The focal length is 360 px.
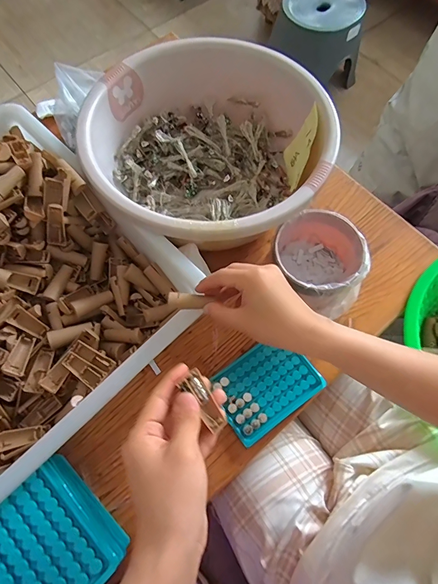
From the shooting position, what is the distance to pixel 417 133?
868 mm

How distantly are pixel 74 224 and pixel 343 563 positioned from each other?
1.609 feet

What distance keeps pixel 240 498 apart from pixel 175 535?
26.6 cm

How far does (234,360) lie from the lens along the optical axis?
0.475m

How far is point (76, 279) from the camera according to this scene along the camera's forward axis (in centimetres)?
45.2

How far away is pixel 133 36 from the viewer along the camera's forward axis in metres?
1.449

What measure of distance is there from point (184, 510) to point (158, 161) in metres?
0.472

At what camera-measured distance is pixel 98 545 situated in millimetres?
330

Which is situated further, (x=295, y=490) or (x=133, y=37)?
(x=133, y=37)

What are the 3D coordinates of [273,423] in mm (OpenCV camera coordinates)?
(68, 165, 447)

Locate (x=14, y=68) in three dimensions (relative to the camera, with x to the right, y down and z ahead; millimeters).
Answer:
(-779, -853, 1360)

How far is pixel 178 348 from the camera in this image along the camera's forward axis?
1.629ft

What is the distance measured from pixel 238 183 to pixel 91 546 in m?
0.480

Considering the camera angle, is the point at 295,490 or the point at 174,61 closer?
the point at 295,490

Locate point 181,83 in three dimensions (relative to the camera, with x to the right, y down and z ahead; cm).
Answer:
(-6.1, -34.1, 58.2)

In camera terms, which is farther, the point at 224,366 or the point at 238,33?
the point at 238,33

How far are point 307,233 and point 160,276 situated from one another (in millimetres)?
232

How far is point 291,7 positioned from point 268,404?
4.129ft

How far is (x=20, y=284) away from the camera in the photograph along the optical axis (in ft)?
1.384

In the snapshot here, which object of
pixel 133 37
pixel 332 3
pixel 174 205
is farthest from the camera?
pixel 133 37

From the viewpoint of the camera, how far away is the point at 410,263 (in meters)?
0.529

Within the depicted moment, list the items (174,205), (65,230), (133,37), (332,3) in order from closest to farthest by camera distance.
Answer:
(65,230) < (174,205) < (332,3) < (133,37)

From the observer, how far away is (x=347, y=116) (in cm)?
136.2
